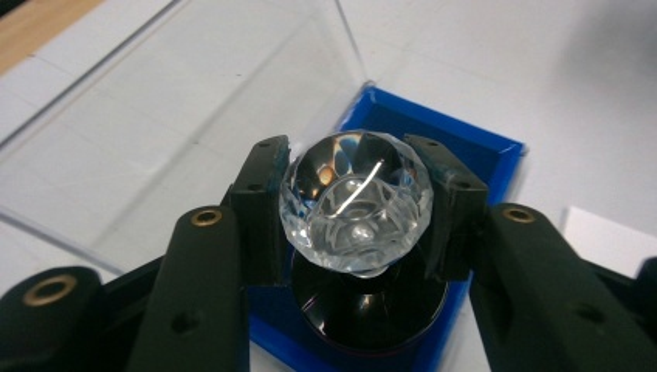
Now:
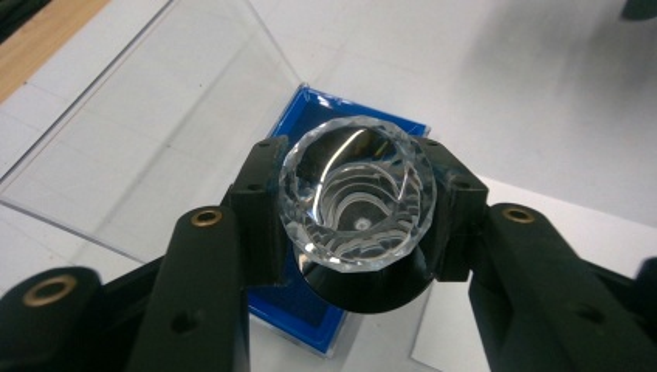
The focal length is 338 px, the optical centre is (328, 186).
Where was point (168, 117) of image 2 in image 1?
[197, 107]
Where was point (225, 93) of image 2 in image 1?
[268, 86]
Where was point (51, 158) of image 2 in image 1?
[52, 145]
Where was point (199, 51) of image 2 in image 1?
[238, 37]
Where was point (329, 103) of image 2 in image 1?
[399, 106]
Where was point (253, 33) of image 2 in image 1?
[302, 21]
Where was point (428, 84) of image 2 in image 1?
[513, 95]
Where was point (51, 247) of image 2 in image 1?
[39, 255]
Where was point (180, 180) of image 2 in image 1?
[208, 184]
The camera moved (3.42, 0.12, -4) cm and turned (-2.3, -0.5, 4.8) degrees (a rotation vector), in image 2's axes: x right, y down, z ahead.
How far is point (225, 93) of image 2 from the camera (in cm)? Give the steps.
In image 1: (268, 86)
Lens distortion: small
Corrected for the turn = (268, 86) rotated by (2.3, 0.5, -4.8) degrees = (261, 77)
Shift in x = 261 − 225 = 36 px
Pixels from centre = 261 − 328 = -67 px
Depth = (focal length × move right − pixels from centre × move ahead) / shift = (338 × 3.42 − (-67) × (-4)) / 36 = (1155.96 − 268) / 36 = 887.96 / 36 = 24.7 cm
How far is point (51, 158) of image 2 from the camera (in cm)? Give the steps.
In image 1: (52, 145)
Lens distortion: small
Corrected for the turn = (52, 145) rotated by (2.3, 0.5, -4.8) degrees = (53, 155)
Shift in y = 155 − 158 = -3 px, too small to triangulate
Estimated depth ≈ 23.4 cm
